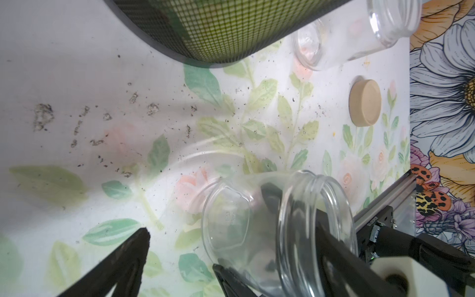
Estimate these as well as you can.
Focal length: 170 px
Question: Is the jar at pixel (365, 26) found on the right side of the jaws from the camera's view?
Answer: yes

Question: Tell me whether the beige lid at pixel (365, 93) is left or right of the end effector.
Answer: From what I can see, right.

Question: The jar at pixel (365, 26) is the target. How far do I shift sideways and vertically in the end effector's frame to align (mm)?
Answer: Move the gripper 132 mm right and 111 mm up.

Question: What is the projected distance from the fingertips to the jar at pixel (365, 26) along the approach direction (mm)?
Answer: About 133 mm, forward only.

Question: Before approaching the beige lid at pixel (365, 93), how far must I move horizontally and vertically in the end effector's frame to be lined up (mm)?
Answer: Shift 241 mm right and 28 mm up.

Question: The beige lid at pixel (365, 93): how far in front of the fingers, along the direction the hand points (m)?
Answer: 0.24 m forward.

